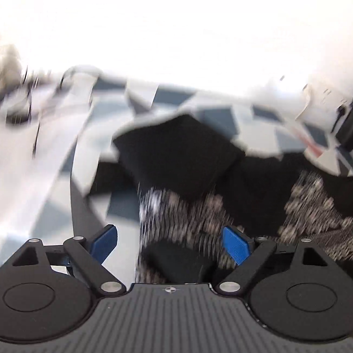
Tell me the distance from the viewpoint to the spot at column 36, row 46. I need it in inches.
15.9 in
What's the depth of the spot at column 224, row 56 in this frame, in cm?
43.5 cm
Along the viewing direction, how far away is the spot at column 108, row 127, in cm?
39.0 cm
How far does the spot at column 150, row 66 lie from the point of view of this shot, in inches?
18.7 in
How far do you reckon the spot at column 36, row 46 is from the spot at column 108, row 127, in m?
0.408 m
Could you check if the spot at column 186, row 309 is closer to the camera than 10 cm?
Yes
